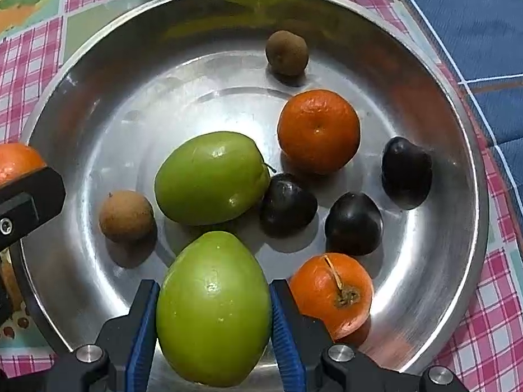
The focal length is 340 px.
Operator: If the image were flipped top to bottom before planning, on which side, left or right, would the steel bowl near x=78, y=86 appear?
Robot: left
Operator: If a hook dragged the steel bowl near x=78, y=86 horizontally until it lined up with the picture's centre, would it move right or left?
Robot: right
